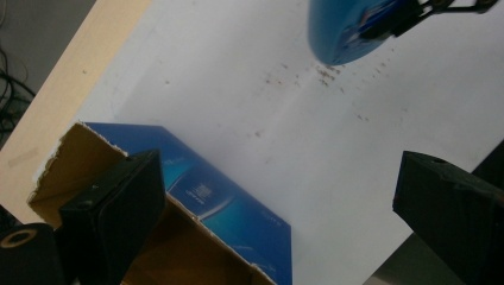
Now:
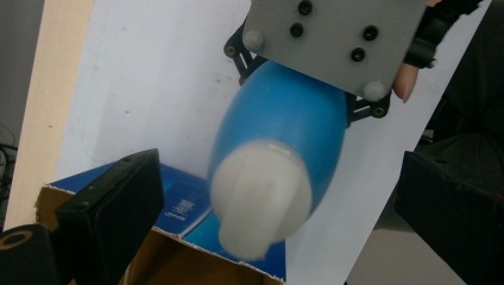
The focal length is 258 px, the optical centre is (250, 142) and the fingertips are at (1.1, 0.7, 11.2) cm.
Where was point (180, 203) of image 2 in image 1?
[199, 186]
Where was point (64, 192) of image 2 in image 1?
[95, 135]
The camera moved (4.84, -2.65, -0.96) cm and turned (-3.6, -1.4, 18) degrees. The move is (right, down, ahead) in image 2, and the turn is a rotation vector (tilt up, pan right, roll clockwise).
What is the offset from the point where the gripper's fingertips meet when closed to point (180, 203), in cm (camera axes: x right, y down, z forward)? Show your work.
Match in image 1: (199, 186)
Lens distortion: small
With the camera's turn undone = (199, 186) rotated by (3.6, 1.4, -18) degrees = (219, 182)
Shift in x = 219 - 180 = 39 px
Pixels from centre = 219 - 250 = -31 px
Depth = (focal length × move right - pixels from centre × move ahead) / shift = (258 × 4.84 - (-31) × (-0.96)) / 39 = (1248.72 - 29.76) / 39 = 1218.96 / 39 = 31.3 cm
Right of the camera = (x - centre x) × depth / focal length = (180 - 250) × 31.3 / 258 = -8.5 cm
Down from the camera = (y - centre y) × depth / focal length = (203 - 142) × 31.3 / 258 = 7.4 cm
From the fingertips = (right, down, depth) - fingertips = (-8.5, 7.4, 31.3) - (1.1, 0.7, 11.2) = (-9.6, 6.7, 20.1) cm
Between the fingers? no
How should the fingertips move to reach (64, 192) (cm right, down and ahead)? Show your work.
Match in image 1: (95, 135)
Lens distortion: small
With the camera's turn undone = (95, 135) rotated by (3.6, 1.4, -18) degrees = (106, 166)
Shift in x = 106 - 64 = 42 px
Pixels from centre = 106 - 250 = -144 px
Depth = (focal length × move right - pixels from centre × move ahead) / shift = (258 × 4.84 - (-144) × (-0.96)) / 42 = (1248.72 - 138.24) / 42 = 1110.48 / 42 = 26.4 cm
Right of the camera ≈ -19.3 cm
Down from the camera ≈ 5.3 cm
From the fingertips = (right, down, depth) - fingertips = (-19.3, 5.3, 26.4) - (1.1, 0.7, 11.2) = (-20.4, 4.6, 15.2) cm
Between the fingers? no
